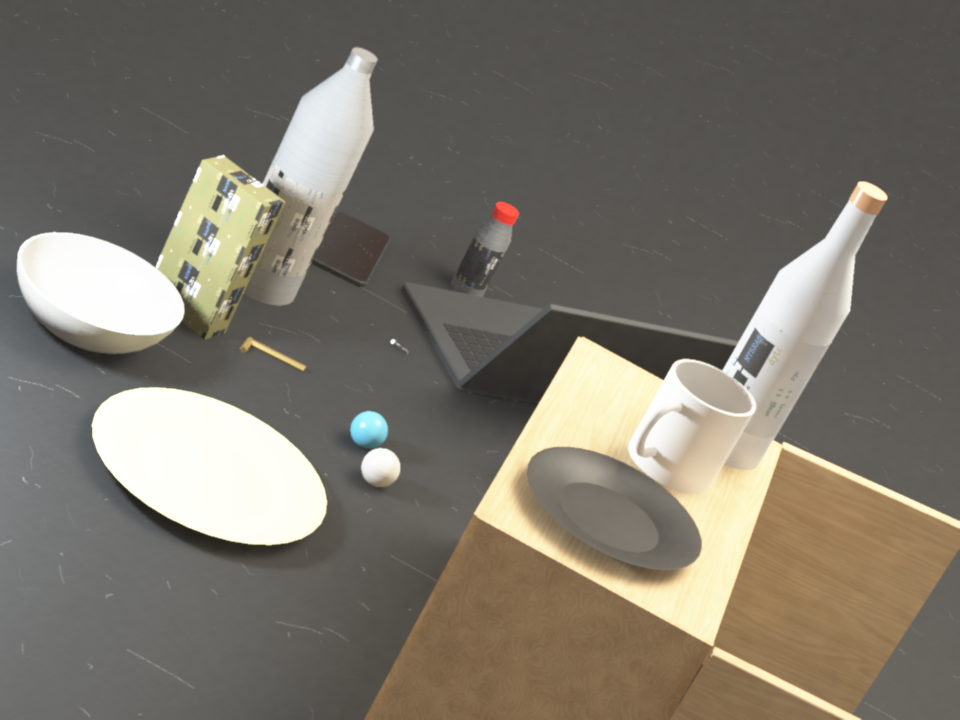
| pixel (348, 139) z distance from camera | 9.3 feet |
| the mug at (691, 426) z distance from camera | 7.7 feet |
| pixel (501, 355) z distance from camera | 9.4 feet |
| pixel (670, 374) z distance from camera | 7.7 feet |
| the phone at (350, 249) z distance from camera | 10.2 feet |
| the bottle at (485, 251) z distance from camera | 10.3 feet |
| the box at (217, 243) or pixel (165, 123) farther away | pixel (165, 123) |
